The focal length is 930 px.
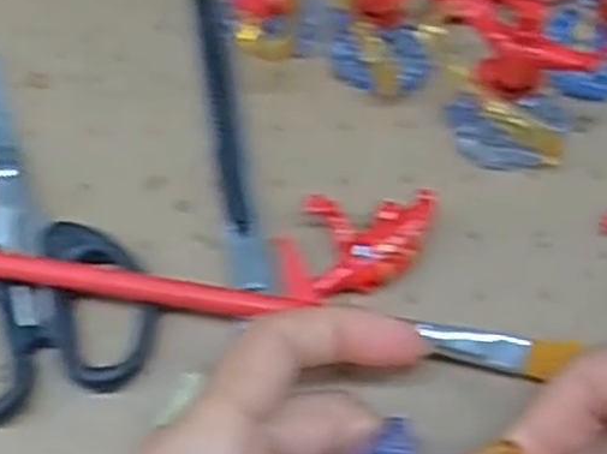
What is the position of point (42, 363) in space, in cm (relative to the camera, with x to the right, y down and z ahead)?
(-7.5, 3.9, 27.0)

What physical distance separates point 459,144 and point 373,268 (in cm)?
5.4

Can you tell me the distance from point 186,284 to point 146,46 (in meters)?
0.091

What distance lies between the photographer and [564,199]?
0.931 feet

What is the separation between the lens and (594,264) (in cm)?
27.4

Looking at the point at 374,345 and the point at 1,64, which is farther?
the point at 1,64

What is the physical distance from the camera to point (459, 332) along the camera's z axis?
0.258 m

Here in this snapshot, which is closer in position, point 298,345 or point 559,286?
point 298,345

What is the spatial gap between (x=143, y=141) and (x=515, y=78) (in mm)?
119

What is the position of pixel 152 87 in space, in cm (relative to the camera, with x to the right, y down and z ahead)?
(-5.0, -4.7, 31.3)

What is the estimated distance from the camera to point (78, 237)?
281 mm

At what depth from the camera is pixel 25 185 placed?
0.294 meters

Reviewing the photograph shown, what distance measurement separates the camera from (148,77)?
1.032 feet

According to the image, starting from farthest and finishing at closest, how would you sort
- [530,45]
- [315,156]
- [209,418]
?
[315,156]
[530,45]
[209,418]

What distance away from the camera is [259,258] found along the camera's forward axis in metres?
0.278

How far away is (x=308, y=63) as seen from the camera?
0.313 meters

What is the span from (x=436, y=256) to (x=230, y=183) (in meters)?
0.067

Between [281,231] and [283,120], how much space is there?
0.040 metres

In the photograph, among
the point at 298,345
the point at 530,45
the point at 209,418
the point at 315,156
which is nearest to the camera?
the point at 209,418

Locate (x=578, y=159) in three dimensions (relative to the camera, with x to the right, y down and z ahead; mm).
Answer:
(87, -22, 291)

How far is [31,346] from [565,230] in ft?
0.527

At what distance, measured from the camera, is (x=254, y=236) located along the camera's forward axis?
281 mm

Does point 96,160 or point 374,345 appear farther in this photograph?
point 96,160
